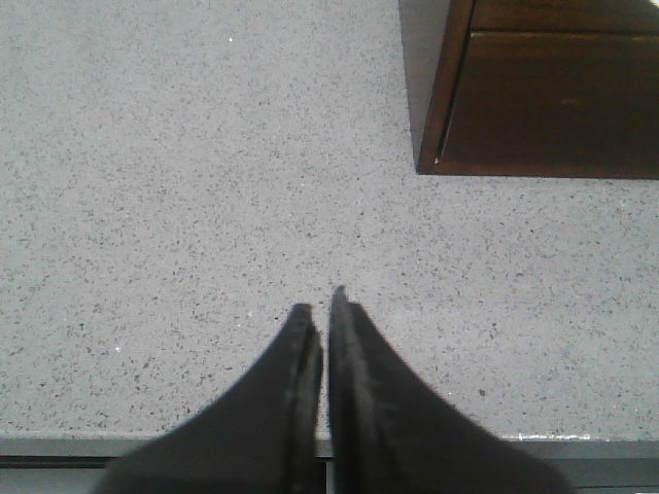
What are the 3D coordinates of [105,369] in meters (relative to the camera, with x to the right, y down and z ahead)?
(-0.125, 0.081, 0.282)

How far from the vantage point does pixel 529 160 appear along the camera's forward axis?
355mm

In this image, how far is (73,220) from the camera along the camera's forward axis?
13.65 inches

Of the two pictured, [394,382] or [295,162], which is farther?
[295,162]

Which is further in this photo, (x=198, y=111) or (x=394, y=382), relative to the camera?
(x=198, y=111)

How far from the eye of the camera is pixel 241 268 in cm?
32.3

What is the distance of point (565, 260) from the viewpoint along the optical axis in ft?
1.066

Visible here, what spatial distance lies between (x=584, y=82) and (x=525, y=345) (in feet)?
0.518

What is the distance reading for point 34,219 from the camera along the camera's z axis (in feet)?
1.140

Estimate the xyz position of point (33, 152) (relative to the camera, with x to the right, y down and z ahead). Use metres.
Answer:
(-0.226, -0.054, 0.388)

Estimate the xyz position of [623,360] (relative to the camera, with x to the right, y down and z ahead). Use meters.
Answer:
(0.164, 0.076, 0.284)

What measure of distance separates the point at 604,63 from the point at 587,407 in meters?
0.191

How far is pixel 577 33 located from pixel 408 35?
174 millimetres

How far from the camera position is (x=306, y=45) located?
0.479 m

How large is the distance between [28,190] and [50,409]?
0.169 metres

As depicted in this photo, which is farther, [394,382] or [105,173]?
[105,173]

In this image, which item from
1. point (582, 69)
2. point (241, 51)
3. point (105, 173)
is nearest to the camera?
point (582, 69)

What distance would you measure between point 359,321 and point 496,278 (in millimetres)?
230

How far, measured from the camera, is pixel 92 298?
31.0 cm

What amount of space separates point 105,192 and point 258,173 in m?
0.109

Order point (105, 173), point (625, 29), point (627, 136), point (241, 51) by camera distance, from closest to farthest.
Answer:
point (625, 29)
point (627, 136)
point (105, 173)
point (241, 51)

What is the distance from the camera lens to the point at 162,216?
34.9 centimetres

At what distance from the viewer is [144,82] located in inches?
17.43
